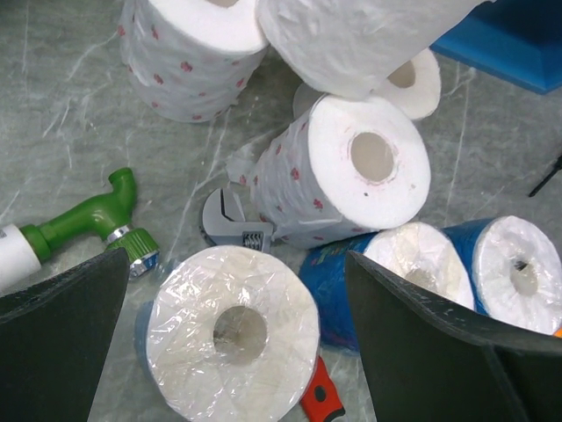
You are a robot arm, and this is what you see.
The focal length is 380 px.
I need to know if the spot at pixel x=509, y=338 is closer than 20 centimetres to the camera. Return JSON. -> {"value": true}
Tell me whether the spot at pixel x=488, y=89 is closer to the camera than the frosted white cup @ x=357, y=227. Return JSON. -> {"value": null}
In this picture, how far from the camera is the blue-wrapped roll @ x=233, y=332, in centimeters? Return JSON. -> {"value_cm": 22.7}
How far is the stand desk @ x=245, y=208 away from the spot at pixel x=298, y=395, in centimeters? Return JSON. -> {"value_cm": null}
